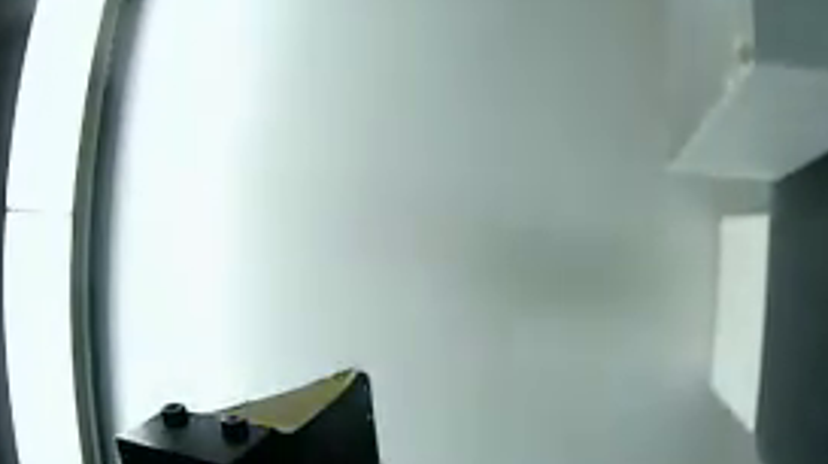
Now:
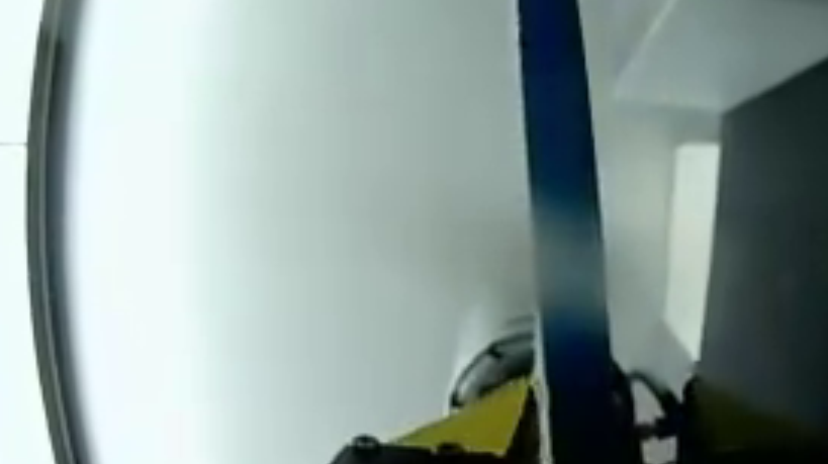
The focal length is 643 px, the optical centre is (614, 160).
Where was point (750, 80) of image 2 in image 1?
[801, 150]
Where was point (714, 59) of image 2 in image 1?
[768, 131]
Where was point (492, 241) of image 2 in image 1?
[541, 317]
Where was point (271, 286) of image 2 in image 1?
[319, 361]
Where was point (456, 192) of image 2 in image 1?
[504, 270]
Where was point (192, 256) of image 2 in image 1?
[239, 329]
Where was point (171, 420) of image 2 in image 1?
out of view
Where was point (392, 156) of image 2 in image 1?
[441, 234]
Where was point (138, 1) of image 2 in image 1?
[183, 78]
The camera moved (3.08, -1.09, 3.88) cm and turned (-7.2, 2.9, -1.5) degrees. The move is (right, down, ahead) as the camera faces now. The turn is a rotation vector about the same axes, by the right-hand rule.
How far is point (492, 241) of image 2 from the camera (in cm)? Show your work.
In image 1: (541, 317)
Lens distortion: small
With the camera's turn undone = (541, 317) rotated by (7.2, -2.9, 1.5) degrees = (507, 232)
Disparity in x = 507 - 492 = 15 px
Pixels from centre = 507 - 614 = -107 px
Depth = (focal length * move right - pixels from centre * move ahead) / disparity = (643 * 3.08 - (-107) * 3.88) / 15 = (1980.44 - (-415.16)) / 15 = 2395.6 / 15 = 159.7 cm
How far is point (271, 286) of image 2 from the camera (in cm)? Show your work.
In image 1: (319, 361)
Lens distortion: too large to triangulate
Estimated depth: about 153.8 cm
